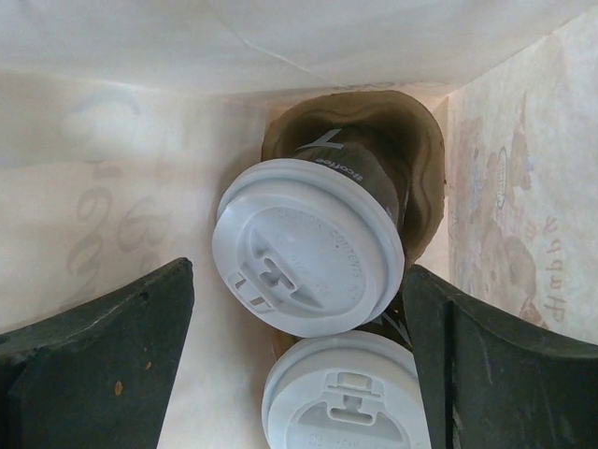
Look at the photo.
From this vantage point, how far off is pixel (377, 291)?

177 mm

Tell me how far it is between pixel (467, 321) and pixel (377, 291).

89 mm

What's the length of the vector from pixel (277, 112) to pixel (524, 373)?

209 mm

Pixel (467, 321) — depth?

88 mm

What's the range from the camera to pixel (524, 373)?

61 mm

What distance is pixel (429, 280) from the camera at?

119 mm

How far away does pixel (87, 389) sit from the point where this was shot?

83 mm

